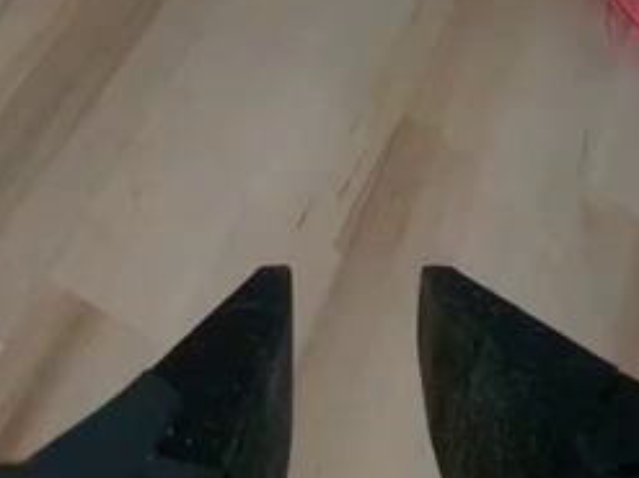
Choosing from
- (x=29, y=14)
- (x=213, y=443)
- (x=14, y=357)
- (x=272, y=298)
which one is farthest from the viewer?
(x=29, y=14)

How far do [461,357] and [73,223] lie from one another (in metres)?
0.237

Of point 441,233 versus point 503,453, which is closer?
point 503,453

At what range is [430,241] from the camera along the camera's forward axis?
0.354 meters

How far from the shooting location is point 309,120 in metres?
0.349

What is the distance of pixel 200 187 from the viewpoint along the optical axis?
32.3 cm

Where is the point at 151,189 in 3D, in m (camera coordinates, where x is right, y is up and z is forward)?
(-0.064, 0.019, 0.315)

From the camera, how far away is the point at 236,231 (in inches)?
12.72

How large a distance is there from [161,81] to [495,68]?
0.161m

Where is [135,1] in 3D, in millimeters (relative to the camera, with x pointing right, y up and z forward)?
(-75, 98, 335)

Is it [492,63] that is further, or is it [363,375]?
[492,63]

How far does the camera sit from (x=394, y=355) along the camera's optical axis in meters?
0.333

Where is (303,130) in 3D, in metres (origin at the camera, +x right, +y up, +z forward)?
(-0.007, 0.045, 0.346)

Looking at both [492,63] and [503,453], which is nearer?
[503,453]

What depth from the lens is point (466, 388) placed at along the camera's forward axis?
88 mm

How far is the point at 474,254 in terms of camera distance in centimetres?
36.0

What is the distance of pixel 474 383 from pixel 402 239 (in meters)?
0.265

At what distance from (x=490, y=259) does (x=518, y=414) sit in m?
0.293

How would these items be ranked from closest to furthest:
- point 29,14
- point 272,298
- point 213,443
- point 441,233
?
1. point 213,443
2. point 272,298
3. point 29,14
4. point 441,233

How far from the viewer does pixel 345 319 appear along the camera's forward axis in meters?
0.330

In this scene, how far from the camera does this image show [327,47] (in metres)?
0.363

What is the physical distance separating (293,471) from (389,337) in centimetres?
6.4

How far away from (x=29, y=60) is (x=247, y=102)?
0.087m
